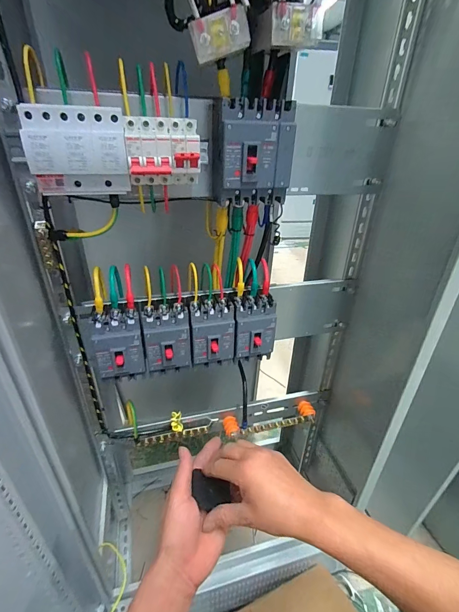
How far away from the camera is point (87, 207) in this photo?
23.80 inches

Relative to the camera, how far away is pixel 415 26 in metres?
0.459

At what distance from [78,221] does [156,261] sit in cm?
19.5

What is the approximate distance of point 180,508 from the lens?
371 millimetres

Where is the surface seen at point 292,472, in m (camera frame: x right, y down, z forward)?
(0.075, 0.201, 0.375)

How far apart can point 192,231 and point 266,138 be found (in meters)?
0.366

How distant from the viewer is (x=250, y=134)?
40.0cm

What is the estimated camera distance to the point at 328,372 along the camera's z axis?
2.526 ft

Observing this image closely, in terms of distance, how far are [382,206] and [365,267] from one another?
12.0cm

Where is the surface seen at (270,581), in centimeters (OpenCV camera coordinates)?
(10.1, 67.7, 76.4)

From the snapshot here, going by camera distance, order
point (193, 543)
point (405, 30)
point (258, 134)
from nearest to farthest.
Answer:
point (193, 543)
point (258, 134)
point (405, 30)

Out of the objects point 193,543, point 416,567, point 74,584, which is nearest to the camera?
point 416,567

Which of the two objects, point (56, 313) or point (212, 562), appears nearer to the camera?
point (212, 562)

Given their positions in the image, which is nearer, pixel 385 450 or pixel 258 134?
pixel 258 134

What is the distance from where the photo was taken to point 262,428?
0.733m

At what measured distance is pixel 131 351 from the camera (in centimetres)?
51.2

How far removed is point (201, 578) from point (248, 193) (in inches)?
19.11

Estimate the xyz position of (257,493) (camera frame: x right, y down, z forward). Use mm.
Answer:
(32, 214, 356)

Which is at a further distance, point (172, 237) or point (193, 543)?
point (172, 237)

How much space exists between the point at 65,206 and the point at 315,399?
0.720 meters

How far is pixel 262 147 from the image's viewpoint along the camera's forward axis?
16.13 inches

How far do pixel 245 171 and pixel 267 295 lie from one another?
226mm

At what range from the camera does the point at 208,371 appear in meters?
1.142
